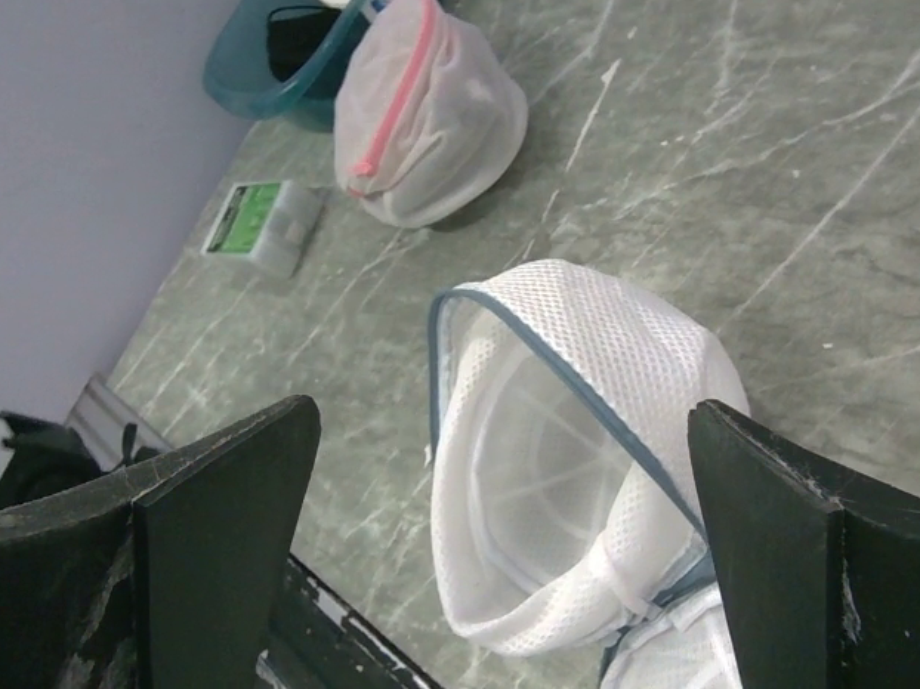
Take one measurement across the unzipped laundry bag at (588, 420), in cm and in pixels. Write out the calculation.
Real size: about 17.0 cm
Endpoints: (588, 268), (588, 643)
Size in pixels = 643 - 268 = 375 px
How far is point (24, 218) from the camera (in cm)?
65.6
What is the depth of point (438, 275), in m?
0.495
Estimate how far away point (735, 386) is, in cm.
28.8
